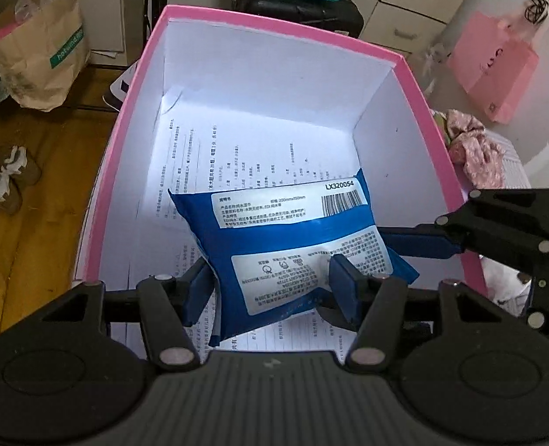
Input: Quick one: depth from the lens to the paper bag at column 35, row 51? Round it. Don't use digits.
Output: sixty centimetres
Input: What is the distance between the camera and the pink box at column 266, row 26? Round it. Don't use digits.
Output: twenty-two centimetres
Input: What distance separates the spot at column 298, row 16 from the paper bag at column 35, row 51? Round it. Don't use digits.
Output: seventy-two centimetres
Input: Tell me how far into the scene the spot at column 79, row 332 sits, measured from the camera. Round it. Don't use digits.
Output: six centimetres
